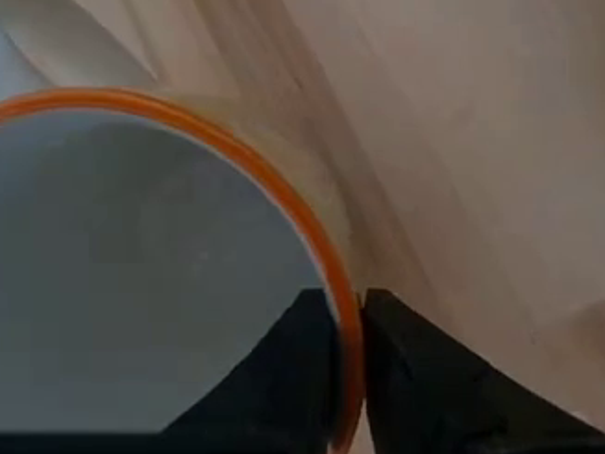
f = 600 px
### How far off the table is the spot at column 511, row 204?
Approximately 0.0cm

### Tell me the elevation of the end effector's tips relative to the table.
Approximately 9.0cm

